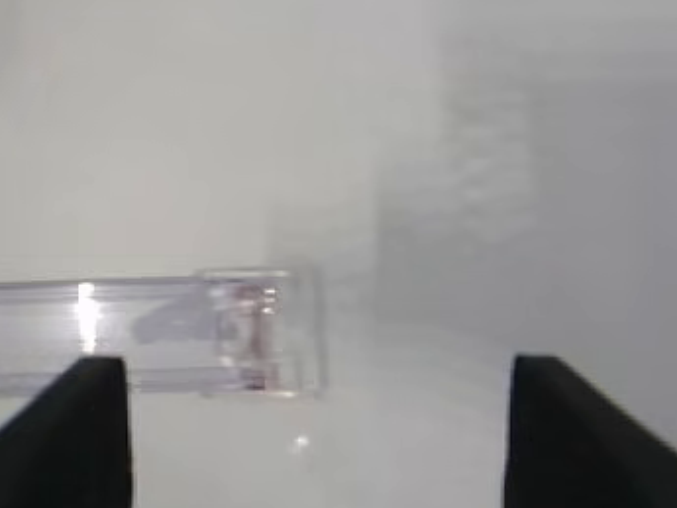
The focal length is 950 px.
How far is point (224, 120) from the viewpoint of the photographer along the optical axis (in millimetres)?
283

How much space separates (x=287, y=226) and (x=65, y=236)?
66 millimetres

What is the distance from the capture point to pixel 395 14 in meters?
0.28

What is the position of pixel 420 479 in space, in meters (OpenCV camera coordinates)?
(0.025, 0.069, 0.295)

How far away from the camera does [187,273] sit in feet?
0.94

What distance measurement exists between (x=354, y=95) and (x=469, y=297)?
7.0 cm

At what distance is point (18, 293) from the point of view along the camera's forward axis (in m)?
0.29

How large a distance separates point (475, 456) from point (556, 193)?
83 millimetres

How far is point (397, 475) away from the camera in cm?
29.5

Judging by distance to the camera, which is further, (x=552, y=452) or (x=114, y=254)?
(x=114, y=254)

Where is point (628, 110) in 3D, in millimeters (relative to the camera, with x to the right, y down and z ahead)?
(86, -43, 285)

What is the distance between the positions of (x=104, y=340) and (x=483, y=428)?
0.12 metres

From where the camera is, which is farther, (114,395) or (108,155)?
(108,155)

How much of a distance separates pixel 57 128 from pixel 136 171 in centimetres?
2.6

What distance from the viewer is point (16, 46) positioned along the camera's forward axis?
0.28m

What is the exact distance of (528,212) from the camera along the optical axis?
288 mm

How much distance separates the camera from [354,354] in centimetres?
29.1

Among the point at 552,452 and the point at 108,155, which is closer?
the point at 552,452

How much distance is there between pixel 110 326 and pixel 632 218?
160 mm

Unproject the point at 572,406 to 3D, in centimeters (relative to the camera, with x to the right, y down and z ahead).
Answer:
(2.5, 1.6, 10.3)

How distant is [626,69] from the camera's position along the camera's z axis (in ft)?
0.93
